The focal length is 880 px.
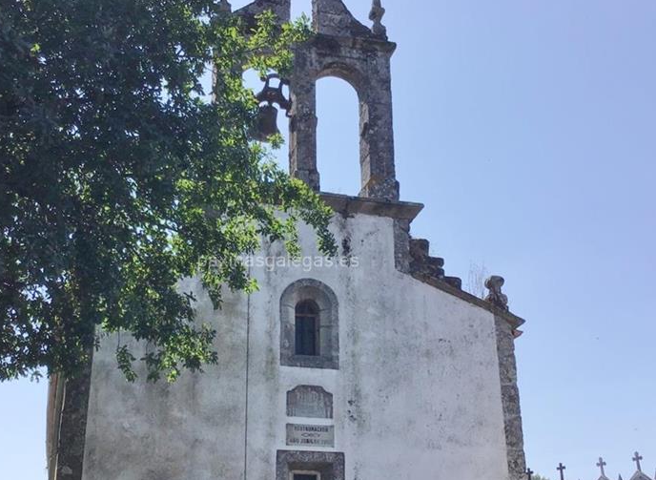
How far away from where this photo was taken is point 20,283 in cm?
805

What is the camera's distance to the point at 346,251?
13.0 m

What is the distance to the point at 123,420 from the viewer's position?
439 inches

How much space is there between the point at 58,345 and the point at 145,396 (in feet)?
10.4

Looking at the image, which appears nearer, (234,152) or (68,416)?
(234,152)

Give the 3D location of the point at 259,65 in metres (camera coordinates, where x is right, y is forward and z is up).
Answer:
(-0.82, 10.61, 2.09)

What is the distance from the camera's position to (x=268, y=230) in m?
10.1

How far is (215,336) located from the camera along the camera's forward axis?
38.6 ft

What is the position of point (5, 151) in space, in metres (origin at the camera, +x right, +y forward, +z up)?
(-2.79, 7.51, 0.77)

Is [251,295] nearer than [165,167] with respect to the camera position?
No

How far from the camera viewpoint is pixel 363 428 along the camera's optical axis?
12.0 metres

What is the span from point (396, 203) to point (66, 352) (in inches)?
250

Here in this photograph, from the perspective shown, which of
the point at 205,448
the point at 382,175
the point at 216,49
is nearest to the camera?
the point at 216,49

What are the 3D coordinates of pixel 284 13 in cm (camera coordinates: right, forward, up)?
(-71, 1440, 367)

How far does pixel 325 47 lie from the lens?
14274mm

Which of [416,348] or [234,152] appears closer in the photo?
[234,152]

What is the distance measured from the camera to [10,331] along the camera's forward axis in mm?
8360

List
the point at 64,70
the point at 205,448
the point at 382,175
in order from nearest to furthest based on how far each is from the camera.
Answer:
the point at 64,70 → the point at 205,448 → the point at 382,175

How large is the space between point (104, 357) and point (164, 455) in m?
1.52

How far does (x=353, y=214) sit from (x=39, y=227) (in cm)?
640

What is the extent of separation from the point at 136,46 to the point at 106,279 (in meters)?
2.19

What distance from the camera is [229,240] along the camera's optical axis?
978cm

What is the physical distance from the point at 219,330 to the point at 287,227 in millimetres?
2186
